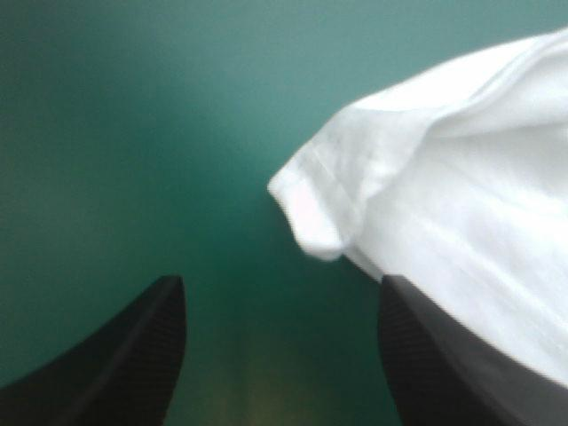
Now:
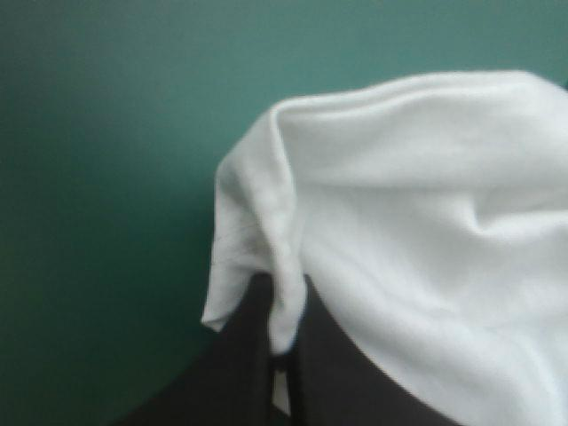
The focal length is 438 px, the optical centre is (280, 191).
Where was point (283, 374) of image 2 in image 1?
on the gripper
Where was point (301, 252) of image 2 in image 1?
[416, 164]
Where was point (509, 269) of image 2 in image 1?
out of view
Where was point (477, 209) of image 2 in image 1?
out of view
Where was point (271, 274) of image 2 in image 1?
moved
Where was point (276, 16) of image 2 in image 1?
out of view
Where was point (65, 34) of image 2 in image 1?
out of view
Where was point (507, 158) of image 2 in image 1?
out of view
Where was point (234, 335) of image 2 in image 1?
on the gripper
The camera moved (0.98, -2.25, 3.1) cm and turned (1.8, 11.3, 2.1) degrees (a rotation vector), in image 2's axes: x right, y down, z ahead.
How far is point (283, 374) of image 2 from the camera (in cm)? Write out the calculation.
Same point in image 1: it moves with the camera, so can't triangulate
Estimated depth ≈ 11.3 cm
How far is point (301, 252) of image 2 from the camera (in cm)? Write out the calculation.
Same point in image 1: (416, 164)
Lens distortion: small
With the camera's turn undone = (416, 164) rotated by (-1.8, -11.3, -2.1) degrees = (325, 175)
Parallax in y = 175 - 252 = -77 px
Pixels from centre = 175 - 191 = -16 px
Depth = (focal length · move down - pixels from centre · move ahead) / parallax = (438 · (-2.25) - (-16) · 3.1) / (-77) = (-985.5 - (-49.6)) / (-77) = -935.9 / (-77) = 12.2 cm
